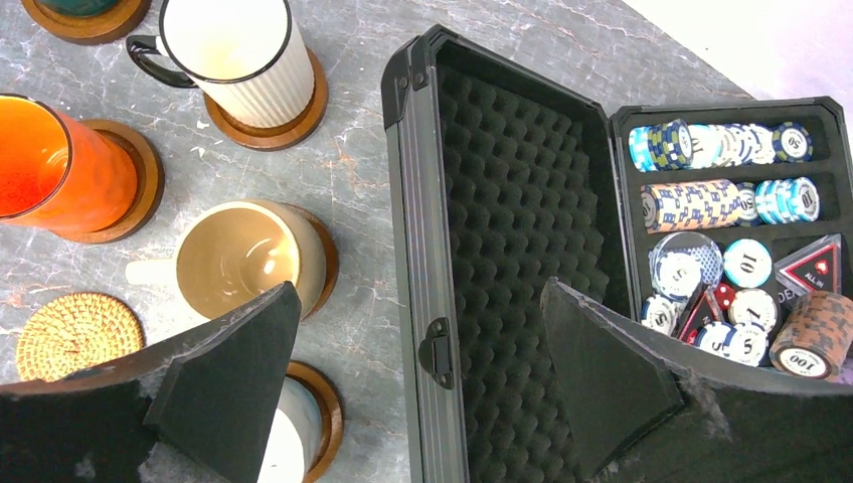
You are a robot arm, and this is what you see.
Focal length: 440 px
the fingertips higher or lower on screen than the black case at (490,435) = higher
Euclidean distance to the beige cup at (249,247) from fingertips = 25.1 cm
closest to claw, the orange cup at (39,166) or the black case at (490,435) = the black case
